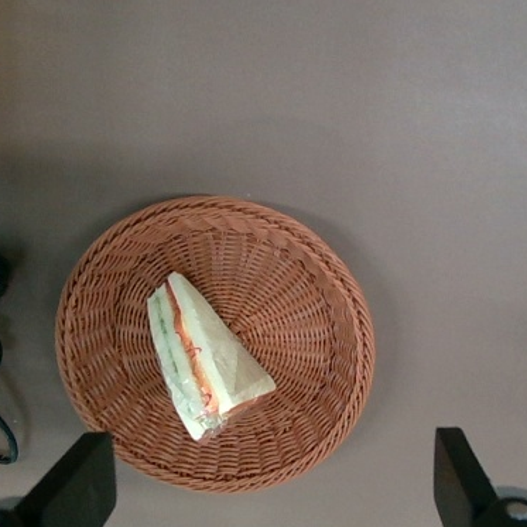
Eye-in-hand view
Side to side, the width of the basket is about 0.29 meters.
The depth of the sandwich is 0.46 meters.
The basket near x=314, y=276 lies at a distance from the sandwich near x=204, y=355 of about 0.13 meters.
